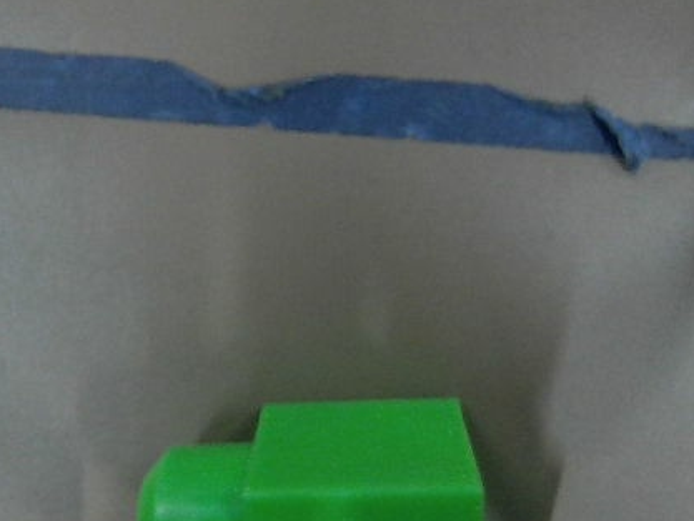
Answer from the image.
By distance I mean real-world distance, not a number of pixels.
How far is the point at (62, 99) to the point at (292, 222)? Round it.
2 in

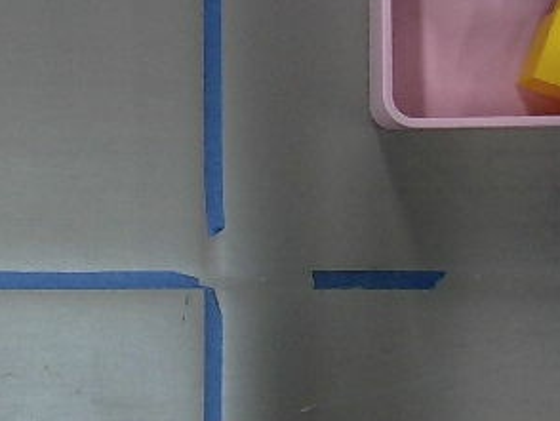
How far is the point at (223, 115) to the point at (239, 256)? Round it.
3 in

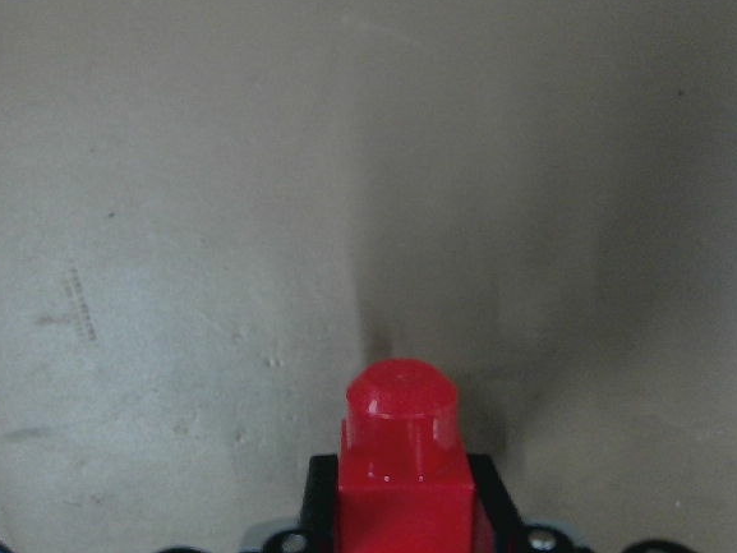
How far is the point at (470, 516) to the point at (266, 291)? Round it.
3 in

